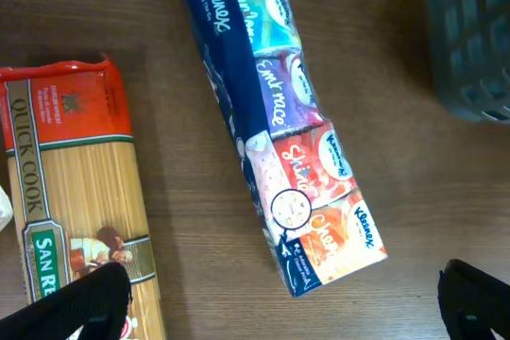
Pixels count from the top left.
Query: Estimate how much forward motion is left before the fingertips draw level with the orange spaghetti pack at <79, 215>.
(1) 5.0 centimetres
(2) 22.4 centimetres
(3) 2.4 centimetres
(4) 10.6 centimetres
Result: (4)
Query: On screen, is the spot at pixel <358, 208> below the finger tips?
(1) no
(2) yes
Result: (1)
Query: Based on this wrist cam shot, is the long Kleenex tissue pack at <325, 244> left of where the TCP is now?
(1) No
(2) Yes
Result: (1)
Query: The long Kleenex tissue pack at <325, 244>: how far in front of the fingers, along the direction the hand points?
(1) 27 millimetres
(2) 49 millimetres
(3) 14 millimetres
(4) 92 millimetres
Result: (4)
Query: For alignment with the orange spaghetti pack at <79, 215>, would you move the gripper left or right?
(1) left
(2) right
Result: (1)
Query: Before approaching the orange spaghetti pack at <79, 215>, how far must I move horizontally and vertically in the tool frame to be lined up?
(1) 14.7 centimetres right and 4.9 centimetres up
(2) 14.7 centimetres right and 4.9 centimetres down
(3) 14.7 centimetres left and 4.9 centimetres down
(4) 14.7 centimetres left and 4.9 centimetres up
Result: (3)
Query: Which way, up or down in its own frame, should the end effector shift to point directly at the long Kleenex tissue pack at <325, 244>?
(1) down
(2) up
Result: (1)
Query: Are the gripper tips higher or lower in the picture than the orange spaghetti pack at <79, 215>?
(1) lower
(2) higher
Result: (1)
